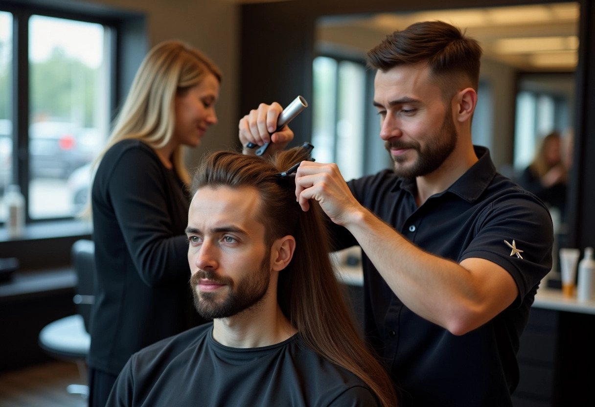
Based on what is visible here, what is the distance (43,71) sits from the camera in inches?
168

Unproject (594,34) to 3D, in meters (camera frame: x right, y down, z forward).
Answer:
(1.61, -0.91, 3.37)

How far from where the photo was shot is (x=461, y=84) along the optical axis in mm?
1612

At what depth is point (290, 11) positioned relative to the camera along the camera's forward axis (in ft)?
15.1

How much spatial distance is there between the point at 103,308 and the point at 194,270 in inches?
20.9

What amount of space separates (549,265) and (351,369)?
53cm

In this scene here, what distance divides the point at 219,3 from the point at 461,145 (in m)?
3.60

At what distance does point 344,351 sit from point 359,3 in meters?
3.23

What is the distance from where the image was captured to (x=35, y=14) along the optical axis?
4105 mm

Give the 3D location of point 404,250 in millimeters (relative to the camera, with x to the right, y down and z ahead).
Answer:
(212, 94, 1230)

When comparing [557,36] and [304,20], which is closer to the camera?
[304,20]

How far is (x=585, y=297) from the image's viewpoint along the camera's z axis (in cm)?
309

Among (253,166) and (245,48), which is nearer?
(253,166)

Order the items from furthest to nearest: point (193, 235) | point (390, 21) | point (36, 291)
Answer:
point (390, 21) → point (36, 291) → point (193, 235)

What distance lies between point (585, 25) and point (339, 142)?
11.7ft

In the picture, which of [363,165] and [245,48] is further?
[363,165]

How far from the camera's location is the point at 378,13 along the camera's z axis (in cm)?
412

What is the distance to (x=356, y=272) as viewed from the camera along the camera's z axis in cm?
354

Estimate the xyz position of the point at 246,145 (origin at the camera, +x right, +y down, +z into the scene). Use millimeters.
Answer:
(-144, -164, 1761)

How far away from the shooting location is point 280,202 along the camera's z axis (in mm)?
1580

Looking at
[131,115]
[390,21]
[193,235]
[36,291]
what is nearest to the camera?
[193,235]

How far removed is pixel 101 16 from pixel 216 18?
0.85m

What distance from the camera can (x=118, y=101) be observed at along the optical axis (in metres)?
4.60
